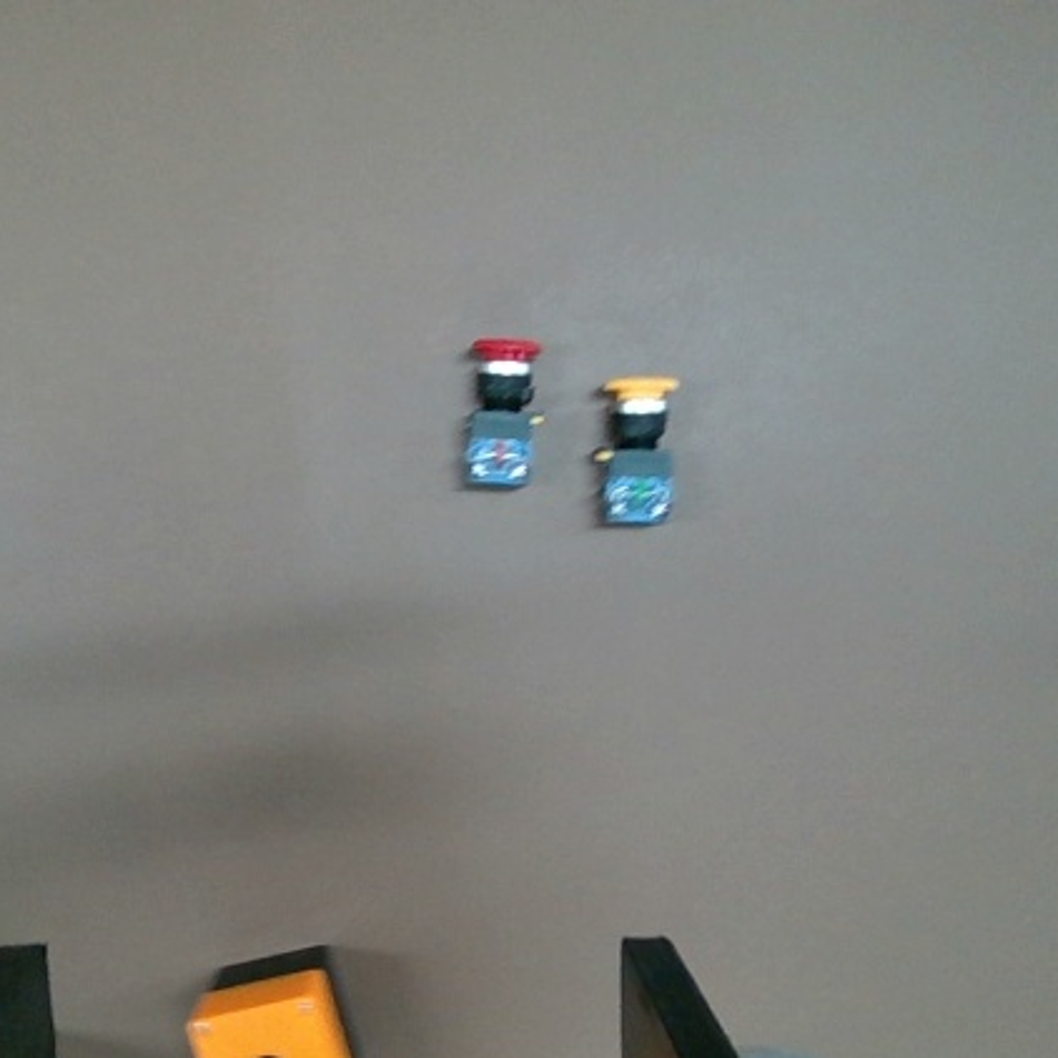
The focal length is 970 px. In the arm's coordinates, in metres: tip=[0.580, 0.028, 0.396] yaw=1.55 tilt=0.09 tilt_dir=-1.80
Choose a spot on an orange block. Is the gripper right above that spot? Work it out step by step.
Orange block: pixel (269, 1039)
Where the gripper would land: (436, 641)
Offset right in the image: about -0.091 m
Offset up in the image: about -0.211 m
Image right, in the arm's axes = (cos(yaw), sin(yaw)) = (cos(1.55), sin(1.55)) = (0.021, 1.000)
Image up, in the arm's axes = (-sin(yaw), cos(yaw)) = (-1.000, 0.021)
Move = offset right * image right + offset up * image up = -0.091 * (0.021, 1.000) + (-0.211) * (-1.000, 0.021) = (0.209, -0.095) m
Target = tip + move = (0.580, 0.028) + (0.209, -0.095) = (0.789, -0.067) m
Length of the move = sqrt(0.209^2 + (-0.095)^2) = 0.230 m
Lined up (within 0.02 m)? 0.230 >= 0.02, so no
